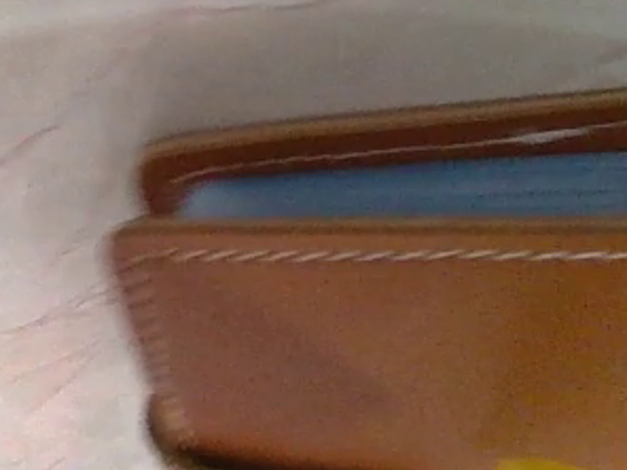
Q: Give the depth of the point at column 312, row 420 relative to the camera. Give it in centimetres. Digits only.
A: 10.6
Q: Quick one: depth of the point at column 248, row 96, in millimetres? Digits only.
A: 93
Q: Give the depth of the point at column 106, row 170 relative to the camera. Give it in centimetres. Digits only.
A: 10.1
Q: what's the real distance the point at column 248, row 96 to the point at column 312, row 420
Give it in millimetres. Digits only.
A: 41
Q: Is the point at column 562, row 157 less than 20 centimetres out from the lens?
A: yes
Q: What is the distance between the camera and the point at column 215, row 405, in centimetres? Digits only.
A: 10.5
